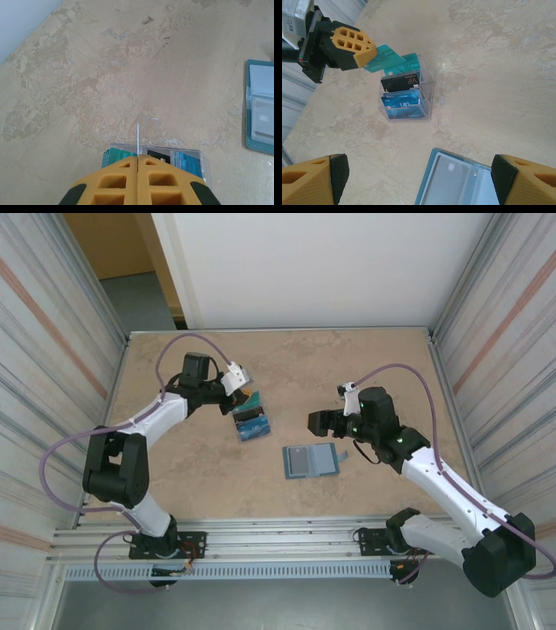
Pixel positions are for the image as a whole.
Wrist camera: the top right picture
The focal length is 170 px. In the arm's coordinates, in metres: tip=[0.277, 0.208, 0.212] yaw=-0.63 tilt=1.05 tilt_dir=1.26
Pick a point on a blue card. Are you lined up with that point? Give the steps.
Blue card: at (401, 104)
Where the gripper would land if lowered straight down: (483, 182)
Offset right in the image ≈ -0.130 m
Offset up in the image ≈ 0.143 m
Image right, in the arm's axes = (cos(yaw), sin(yaw)) = (cos(-0.63), sin(-0.63)) = (0.808, -0.589)
Image up, in the arm's axes = (-sin(yaw), cos(yaw)) = (0.589, 0.808)
Move = offset right × image right + offset up × image up = -0.130 × (0.808, -0.589) + 0.143 × (0.589, 0.808) = (-0.021, 0.192) m
New position = tip + move = (0.277, 0.208) + (-0.021, 0.192) = (0.256, 0.400) m
Distance to move = √((-0.021)² + 0.192²) = 0.193 m
Lined up (within 0.02 m)? 0.193 ≥ 0.02, so no
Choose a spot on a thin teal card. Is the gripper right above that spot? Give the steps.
Thin teal card: at (389, 59)
Where the gripper would land if lowered straight down: (483, 182)
Offset right in the image ≈ -0.105 m
Offset up in the image ≈ 0.188 m
Image right, in the arm's axes = (cos(yaw), sin(yaw)) = (cos(-0.63), sin(-0.63)) = (0.808, -0.589)
Image up, in the arm's axes = (-sin(yaw), cos(yaw)) = (0.589, 0.808)
Move = offset right × image right + offset up × image up = -0.105 × (0.808, -0.589) + 0.188 × (0.589, 0.808) = (0.026, 0.214) m
New position = tip + move = (0.277, 0.208) + (0.026, 0.214) = (0.303, 0.422) m
Distance to move = √(0.026² + 0.214²) = 0.216 m
Lined up (within 0.02 m)? 0.216 ≥ 0.02, so no
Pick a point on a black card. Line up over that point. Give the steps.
Black card: at (399, 81)
Where the gripper would land if lowered straight down: (483, 182)
Offset right in the image ≈ -0.122 m
Offset up in the image ≈ 0.184 m
Image right, in the arm's axes = (cos(yaw), sin(yaw)) = (cos(-0.63), sin(-0.63)) = (0.808, -0.589)
Image up, in the arm's axes = (-sin(yaw), cos(yaw)) = (0.589, 0.808)
Move = offset right × image right + offset up × image up = -0.122 × (0.808, -0.589) + 0.184 × (0.589, 0.808) = (0.010, 0.221) m
New position = tip + move = (0.277, 0.208) + (0.010, 0.221) = (0.287, 0.429) m
Distance to move = √(0.010² + 0.221²) = 0.221 m
Lined up to begin with (within 0.02 m)? 0.221 ≥ 0.02, so no
